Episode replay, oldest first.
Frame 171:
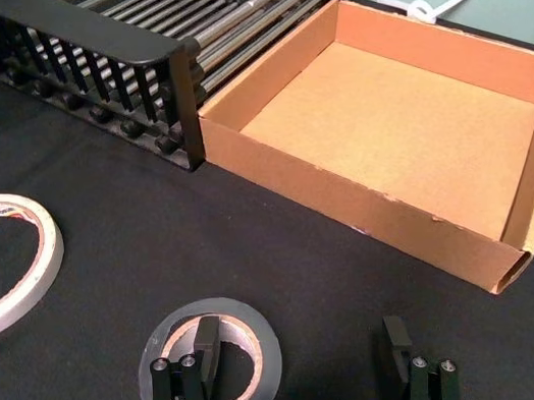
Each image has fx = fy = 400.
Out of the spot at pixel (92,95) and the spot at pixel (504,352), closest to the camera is the spot at pixel (504,352).
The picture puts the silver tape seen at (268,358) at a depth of 0.174 metres.
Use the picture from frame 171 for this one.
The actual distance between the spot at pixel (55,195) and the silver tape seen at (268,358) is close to 0.179 metres.
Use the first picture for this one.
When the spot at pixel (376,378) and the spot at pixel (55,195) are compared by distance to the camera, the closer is the spot at pixel (376,378).
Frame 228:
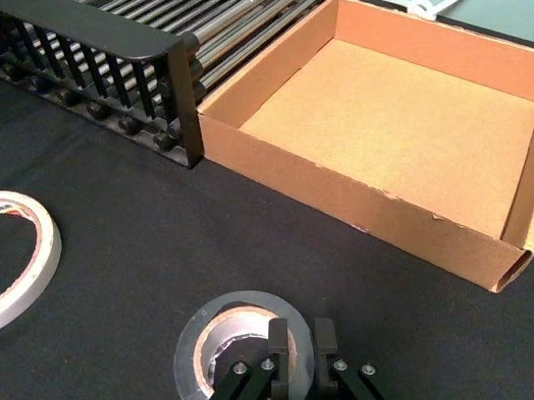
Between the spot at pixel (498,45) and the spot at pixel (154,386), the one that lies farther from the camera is the spot at pixel (498,45).
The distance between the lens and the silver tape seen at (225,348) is 0.183 metres.
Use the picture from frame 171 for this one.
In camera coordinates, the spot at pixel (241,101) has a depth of 0.285 metres.
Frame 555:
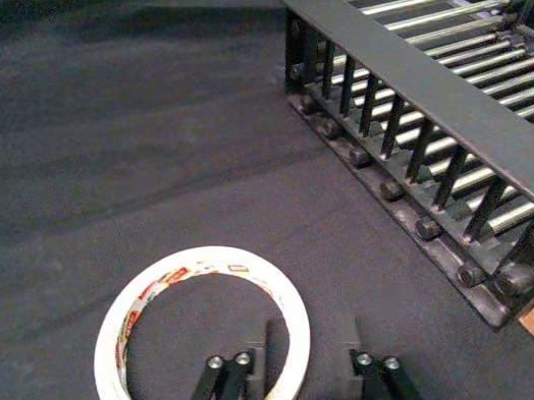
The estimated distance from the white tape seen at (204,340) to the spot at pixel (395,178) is 0.134 metres.
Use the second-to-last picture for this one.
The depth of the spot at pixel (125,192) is 0.262 metres.
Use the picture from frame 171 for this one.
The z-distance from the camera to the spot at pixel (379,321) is 0.201 metres.
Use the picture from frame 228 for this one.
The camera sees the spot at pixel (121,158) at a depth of 0.282 metres.
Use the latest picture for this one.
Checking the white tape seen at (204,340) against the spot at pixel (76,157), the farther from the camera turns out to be the spot at pixel (76,157).
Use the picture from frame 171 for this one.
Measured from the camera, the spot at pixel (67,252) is 0.235 metres away.
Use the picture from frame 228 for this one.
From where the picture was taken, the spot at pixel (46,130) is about 0.305 metres away.
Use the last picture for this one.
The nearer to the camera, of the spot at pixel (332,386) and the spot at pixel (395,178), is the spot at pixel (332,386).
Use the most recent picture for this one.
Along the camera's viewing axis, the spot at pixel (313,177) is 0.257 metres out.
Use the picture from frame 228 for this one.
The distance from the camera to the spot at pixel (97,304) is 0.210 metres.
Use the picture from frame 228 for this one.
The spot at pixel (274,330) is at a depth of 0.165 metres.
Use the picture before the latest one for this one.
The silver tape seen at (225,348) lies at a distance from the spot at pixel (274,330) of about 0.032 metres.
